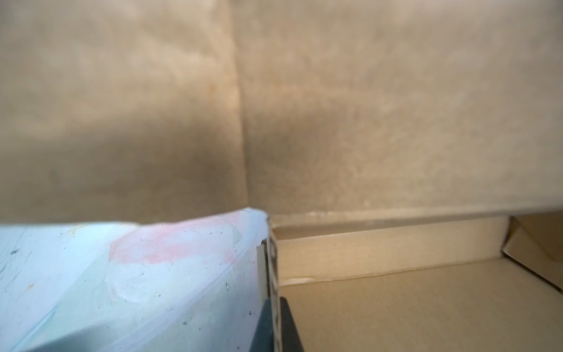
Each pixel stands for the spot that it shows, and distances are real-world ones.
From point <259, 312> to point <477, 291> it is 23 centimetres.
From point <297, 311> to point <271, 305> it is 13 centimetres.
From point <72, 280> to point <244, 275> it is 20 centimetres.
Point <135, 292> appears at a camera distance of 21 centimetres.
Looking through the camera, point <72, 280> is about 22 centimetres away.
